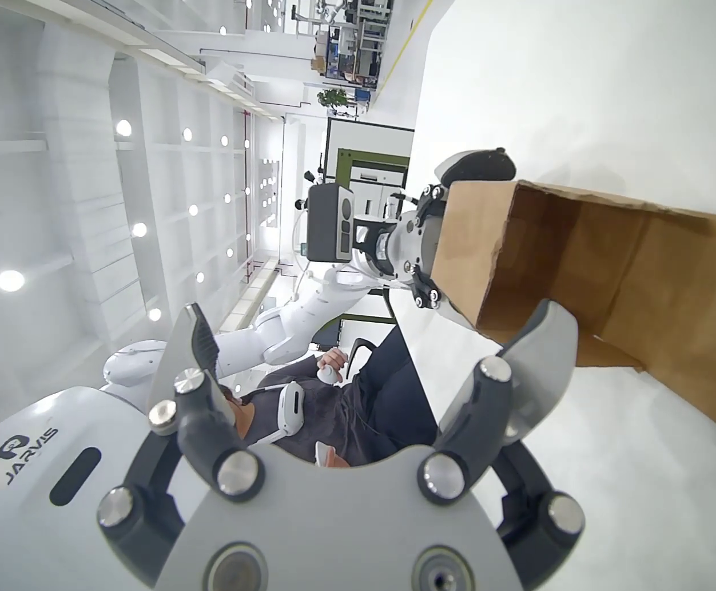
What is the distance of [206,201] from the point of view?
4957 mm

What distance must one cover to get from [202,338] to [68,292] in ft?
16.45

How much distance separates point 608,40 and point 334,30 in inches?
190.15

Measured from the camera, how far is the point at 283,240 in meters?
6.18

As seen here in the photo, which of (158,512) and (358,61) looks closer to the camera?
(158,512)

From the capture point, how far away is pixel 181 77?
3889 mm

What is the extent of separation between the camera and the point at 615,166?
0.475ft

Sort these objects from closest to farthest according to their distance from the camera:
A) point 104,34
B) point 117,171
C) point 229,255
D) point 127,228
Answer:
point 104,34 < point 117,171 < point 127,228 < point 229,255

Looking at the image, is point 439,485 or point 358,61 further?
point 358,61

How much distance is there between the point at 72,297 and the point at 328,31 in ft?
16.46

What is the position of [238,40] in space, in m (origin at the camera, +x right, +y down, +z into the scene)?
(-1.812, -3.863, 3.667)

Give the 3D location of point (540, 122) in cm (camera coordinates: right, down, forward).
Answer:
(14.9, -14.1, 20.5)

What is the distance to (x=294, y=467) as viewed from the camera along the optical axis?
0.202 ft

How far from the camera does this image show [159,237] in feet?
13.42

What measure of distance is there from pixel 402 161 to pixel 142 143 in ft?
15.14

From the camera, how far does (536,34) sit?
0.20 metres

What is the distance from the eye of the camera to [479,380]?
0.08 metres

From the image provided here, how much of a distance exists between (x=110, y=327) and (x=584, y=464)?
5.17 meters

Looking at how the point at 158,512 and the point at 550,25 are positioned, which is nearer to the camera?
the point at 158,512

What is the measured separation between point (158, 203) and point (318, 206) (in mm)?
5052

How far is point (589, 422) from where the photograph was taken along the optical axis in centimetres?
15.8

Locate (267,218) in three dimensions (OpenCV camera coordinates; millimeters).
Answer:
(-2107, -1819, 6162)

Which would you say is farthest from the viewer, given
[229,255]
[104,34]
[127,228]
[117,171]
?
[229,255]
